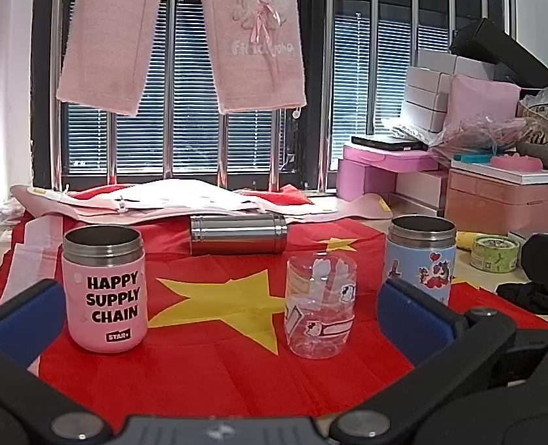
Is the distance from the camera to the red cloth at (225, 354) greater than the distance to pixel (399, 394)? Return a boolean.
true

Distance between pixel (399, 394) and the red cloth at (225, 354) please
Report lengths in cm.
Just about 41.4 centimetres.

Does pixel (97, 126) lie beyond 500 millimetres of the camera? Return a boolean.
true

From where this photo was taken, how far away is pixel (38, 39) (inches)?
About 39.2 inches.

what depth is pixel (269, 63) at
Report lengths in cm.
That's 102.2 centimetres.

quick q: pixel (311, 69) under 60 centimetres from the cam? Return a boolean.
false

